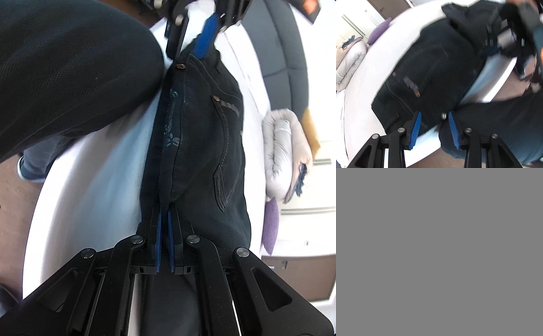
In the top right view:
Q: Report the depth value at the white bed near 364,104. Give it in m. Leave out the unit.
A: 0.327
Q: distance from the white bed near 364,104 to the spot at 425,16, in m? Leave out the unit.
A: 0.629
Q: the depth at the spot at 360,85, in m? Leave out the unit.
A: 0.456
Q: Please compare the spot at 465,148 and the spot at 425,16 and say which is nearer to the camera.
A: spot at 465,148
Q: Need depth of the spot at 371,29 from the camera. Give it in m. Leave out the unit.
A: 1.985
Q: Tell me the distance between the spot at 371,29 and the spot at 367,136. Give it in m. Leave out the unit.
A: 3.302
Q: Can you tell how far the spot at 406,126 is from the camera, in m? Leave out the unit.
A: 0.077
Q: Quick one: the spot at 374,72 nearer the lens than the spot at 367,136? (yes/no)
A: No.
